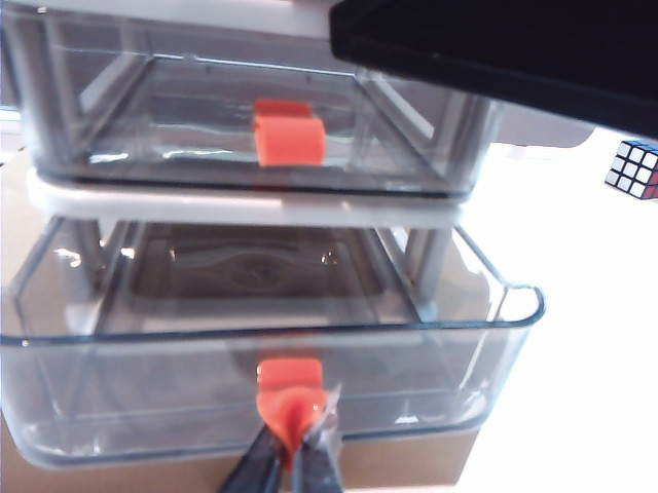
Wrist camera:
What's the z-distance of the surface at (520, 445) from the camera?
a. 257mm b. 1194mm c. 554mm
a.
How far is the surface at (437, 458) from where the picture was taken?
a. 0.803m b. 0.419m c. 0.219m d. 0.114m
c.
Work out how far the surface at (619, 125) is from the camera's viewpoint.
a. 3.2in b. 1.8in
a.
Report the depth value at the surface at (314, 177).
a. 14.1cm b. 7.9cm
a.
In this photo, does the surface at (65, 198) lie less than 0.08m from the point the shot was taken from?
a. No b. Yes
a.
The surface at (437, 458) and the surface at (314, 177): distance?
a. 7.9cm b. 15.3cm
b.
